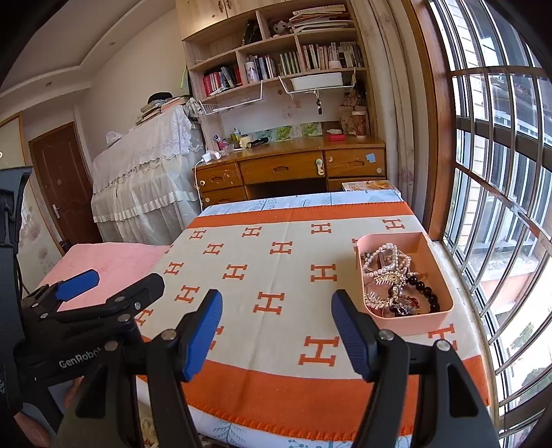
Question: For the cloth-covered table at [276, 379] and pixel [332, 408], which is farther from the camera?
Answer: I'd go with the cloth-covered table at [276, 379].

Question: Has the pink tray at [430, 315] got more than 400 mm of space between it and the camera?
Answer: No

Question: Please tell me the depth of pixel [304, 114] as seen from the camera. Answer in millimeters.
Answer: Close to 1390 mm.

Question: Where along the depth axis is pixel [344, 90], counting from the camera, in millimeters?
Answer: 1186 mm, roughly.

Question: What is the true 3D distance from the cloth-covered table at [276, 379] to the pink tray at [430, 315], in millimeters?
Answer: Around 204 mm, point to point.

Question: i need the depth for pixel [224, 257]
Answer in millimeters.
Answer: Close to 461 mm.

